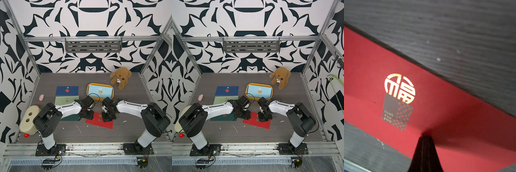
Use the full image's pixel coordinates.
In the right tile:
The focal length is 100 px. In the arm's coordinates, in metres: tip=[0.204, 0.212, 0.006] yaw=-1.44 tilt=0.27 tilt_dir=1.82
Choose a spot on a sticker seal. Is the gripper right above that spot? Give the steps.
Sticker seal: at (398, 113)
Going straight down, the gripper lands at: (429, 141)
Offset right in the image ≈ -0.028 m
Offset up in the image ≈ 0.029 m
Image right, in the arm's axes = (cos(yaw), sin(yaw)) = (cos(-1.44), sin(-1.44)) = (0.130, -0.991)
Image up, in the arm's axes = (-sin(yaw), cos(yaw)) = (0.991, 0.130)
Move = offset right × image right + offset up × image up = -0.028 × (0.130, -0.991) + 0.029 × (0.991, 0.130) = (0.025, 0.032) m
Goal = tip + move = (0.204, 0.212) + (0.025, 0.032) = (0.229, 0.244) m
Distance to move = √(0.025² + 0.032²) = 0.041 m
Lined up (within 0.02 m)? 0.041 ≥ 0.02, so no
